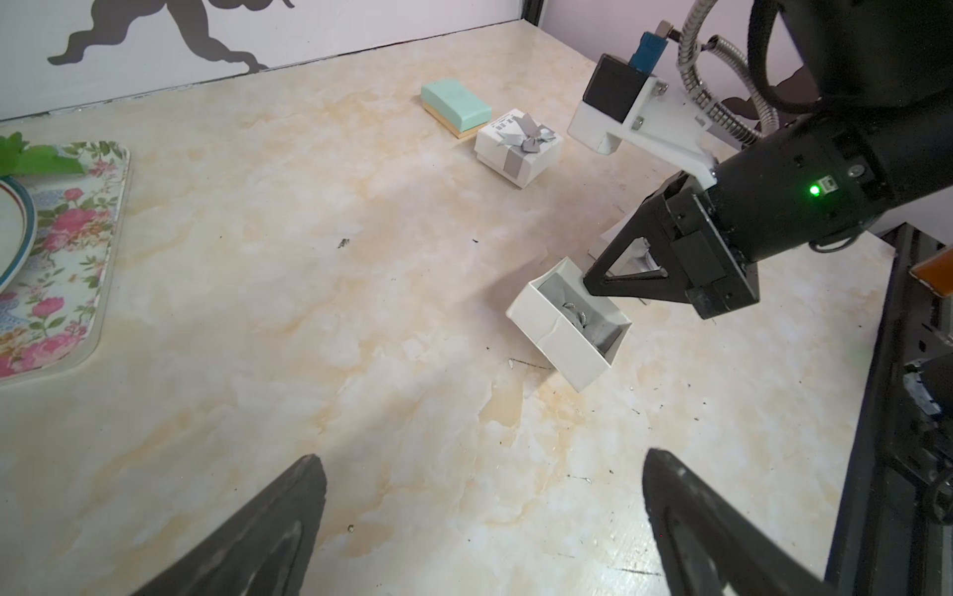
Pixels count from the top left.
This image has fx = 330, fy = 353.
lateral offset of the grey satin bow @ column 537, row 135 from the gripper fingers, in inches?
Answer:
Something like 2.6 in to the right.
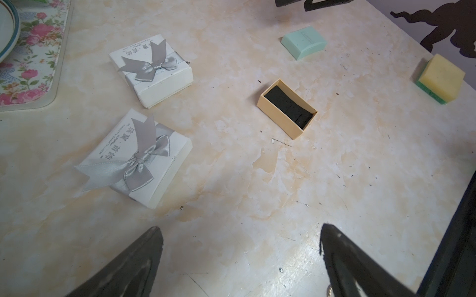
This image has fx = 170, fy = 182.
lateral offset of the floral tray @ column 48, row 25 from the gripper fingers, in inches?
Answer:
Something like 11.1 in to the left.
